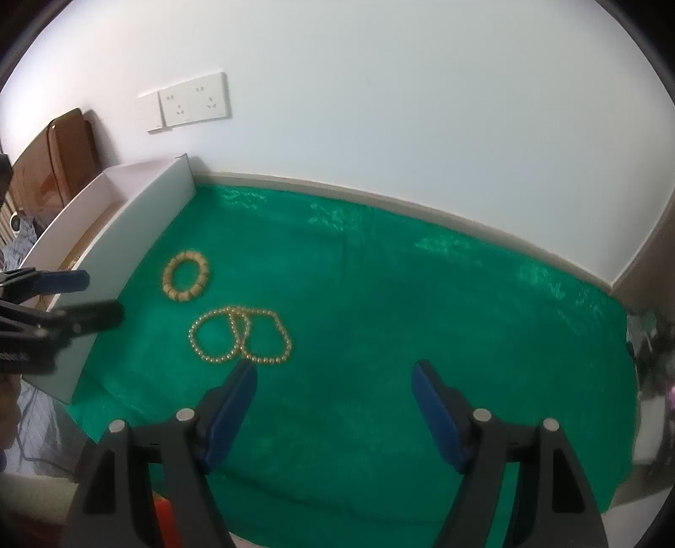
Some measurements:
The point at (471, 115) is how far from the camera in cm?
The point at (471, 115) sits about 27 cm away.

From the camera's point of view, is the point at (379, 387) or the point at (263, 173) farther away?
My answer is the point at (263, 173).

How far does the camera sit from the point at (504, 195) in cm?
It's roughly 34 cm from the lens.

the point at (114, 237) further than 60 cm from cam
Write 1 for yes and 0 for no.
0

